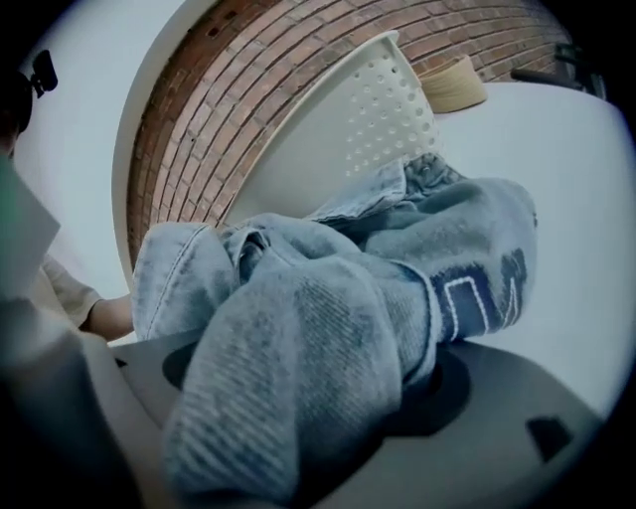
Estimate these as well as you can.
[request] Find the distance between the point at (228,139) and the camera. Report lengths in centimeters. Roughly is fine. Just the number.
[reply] 37
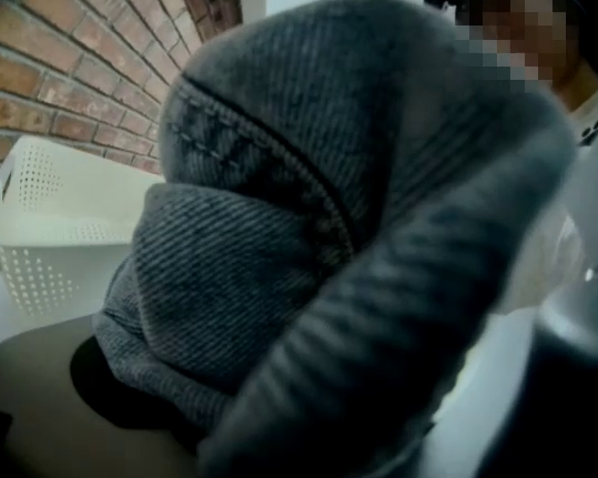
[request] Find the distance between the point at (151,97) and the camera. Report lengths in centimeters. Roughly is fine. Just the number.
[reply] 25
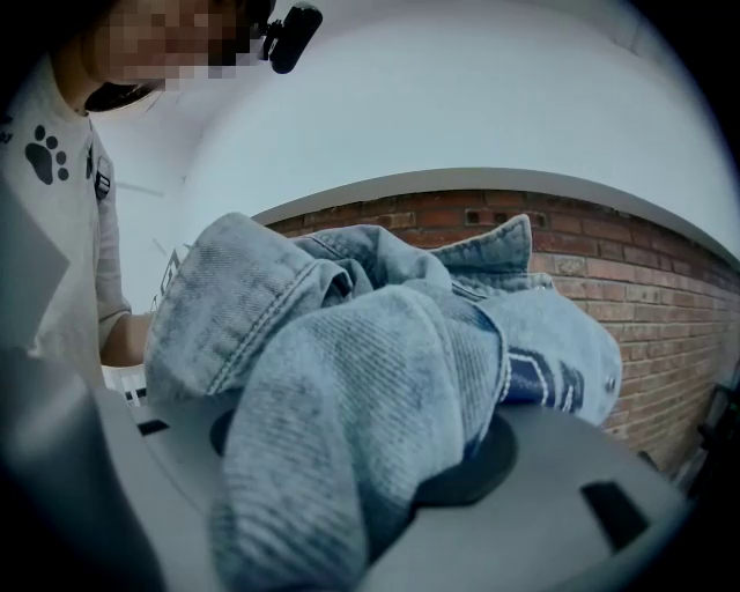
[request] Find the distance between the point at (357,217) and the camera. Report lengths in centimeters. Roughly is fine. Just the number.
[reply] 52
